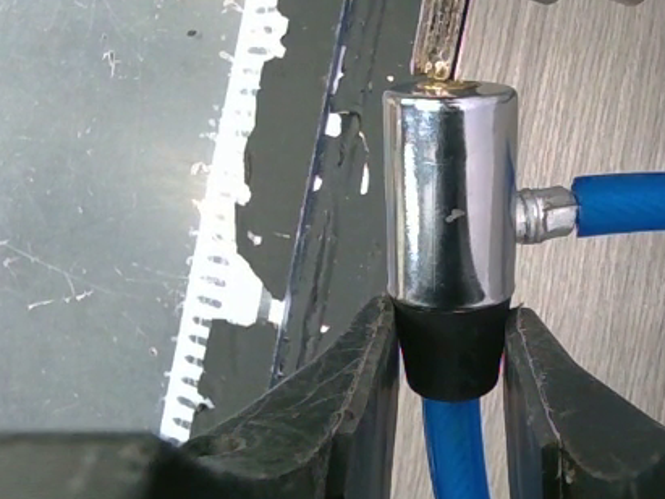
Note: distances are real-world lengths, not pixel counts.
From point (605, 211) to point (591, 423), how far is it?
0.063 m

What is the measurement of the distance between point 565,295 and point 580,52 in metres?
0.100

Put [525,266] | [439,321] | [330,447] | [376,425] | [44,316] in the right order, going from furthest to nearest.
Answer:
1. [44,316]
2. [525,266]
3. [439,321]
4. [376,425]
5. [330,447]

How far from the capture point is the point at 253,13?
378 millimetres

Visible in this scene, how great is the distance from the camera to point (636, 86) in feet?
0.850

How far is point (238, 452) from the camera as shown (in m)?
0.076

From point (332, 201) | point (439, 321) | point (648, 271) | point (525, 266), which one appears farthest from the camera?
point (332, 201)

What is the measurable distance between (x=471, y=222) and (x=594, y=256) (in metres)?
0.164

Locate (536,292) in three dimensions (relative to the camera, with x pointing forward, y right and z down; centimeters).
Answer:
(27.7, 8.3, 1.8)

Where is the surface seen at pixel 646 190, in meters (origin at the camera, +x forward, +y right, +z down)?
(0.133, 0.063, -0.012)

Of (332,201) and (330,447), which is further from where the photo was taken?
(332,201)

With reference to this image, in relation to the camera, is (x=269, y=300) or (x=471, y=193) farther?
(x=269, y=300)

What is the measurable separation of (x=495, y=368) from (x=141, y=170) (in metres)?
0.322

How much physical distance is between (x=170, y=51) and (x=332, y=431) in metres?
0.364

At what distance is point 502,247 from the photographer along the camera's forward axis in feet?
0.409

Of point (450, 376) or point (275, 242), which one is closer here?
point (450, 376)

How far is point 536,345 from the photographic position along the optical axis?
0.373 ft

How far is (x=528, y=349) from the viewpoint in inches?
4.39

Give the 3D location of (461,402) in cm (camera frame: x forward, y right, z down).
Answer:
(13.4, 2.5, 3.0)

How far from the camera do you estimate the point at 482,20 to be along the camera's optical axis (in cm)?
30.2

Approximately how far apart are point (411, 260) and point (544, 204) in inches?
1.12

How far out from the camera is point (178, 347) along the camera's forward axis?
389 mm

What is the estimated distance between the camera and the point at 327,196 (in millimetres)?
342
